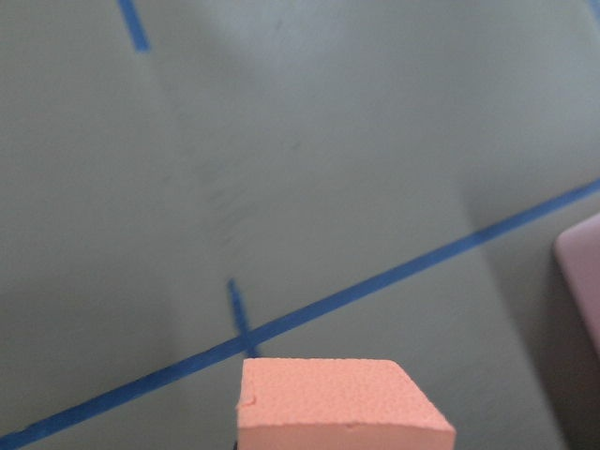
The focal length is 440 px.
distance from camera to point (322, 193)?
12.3 inches

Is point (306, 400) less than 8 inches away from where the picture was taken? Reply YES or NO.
YES

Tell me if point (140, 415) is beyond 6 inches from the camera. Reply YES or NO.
YES

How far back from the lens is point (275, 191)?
11.9 inches

